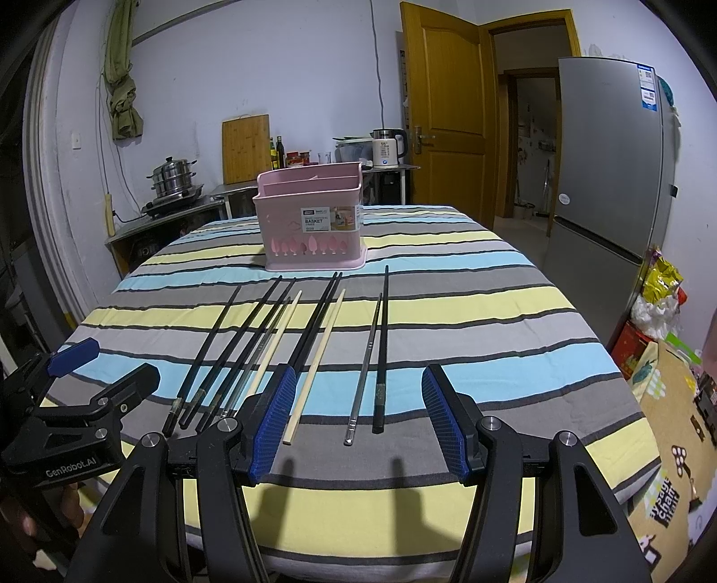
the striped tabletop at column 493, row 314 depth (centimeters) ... 26.3
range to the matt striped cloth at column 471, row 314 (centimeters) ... 26.8
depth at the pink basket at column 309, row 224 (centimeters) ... 34.7
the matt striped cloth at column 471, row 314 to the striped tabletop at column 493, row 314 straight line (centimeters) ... 2.5
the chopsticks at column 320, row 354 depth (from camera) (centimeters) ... 23.6
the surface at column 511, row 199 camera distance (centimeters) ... 293.3
